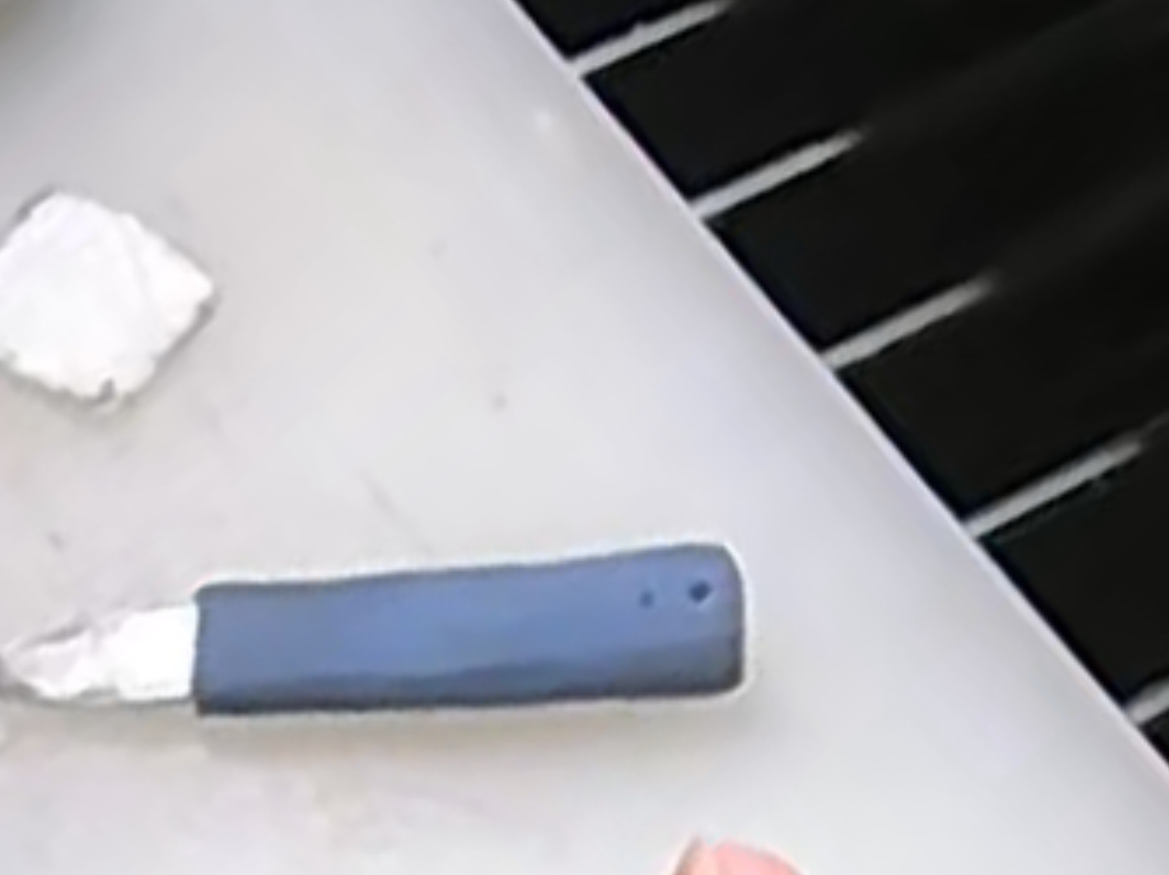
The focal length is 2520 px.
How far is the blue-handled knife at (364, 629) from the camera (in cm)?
52.5
